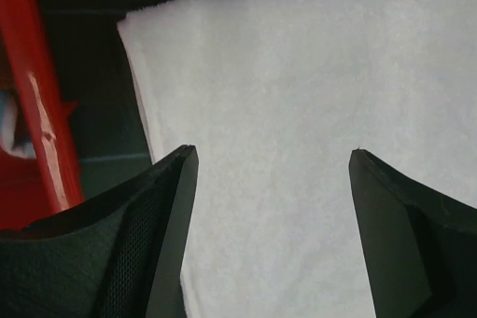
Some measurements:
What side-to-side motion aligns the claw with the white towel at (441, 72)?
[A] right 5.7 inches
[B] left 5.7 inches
[A]
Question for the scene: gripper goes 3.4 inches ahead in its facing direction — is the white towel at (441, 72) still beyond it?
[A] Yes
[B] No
[A]
